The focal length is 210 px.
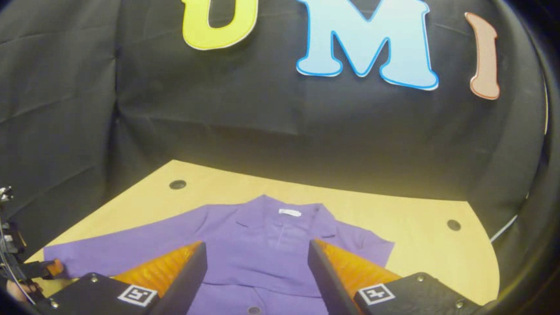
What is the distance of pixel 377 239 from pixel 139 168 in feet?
3.318

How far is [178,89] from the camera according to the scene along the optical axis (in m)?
0.602

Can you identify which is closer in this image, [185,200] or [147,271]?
[147,271]

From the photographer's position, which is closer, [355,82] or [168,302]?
[168,302]

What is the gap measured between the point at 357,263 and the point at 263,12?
24.07 inches

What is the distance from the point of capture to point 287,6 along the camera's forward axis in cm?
40.7

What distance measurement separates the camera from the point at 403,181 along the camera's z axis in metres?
0.546

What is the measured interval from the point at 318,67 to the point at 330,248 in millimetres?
467

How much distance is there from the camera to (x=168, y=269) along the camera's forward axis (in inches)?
3.57

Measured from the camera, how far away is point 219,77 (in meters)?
0.547

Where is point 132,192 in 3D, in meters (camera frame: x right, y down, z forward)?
(-0.449, 0.125, 0.518)

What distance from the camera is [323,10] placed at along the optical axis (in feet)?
1.269

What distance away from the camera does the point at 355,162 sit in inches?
21.95

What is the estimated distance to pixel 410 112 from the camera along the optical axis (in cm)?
44.5

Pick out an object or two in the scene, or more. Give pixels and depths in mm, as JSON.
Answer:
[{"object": "black cloth wall", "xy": [264, 123], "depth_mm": 576}, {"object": "purple shirt", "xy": [257, 305], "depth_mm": 249}]

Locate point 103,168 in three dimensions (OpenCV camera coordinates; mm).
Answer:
(-881, 66, 772)

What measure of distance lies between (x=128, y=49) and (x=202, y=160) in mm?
646

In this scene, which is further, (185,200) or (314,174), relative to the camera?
(314,174)
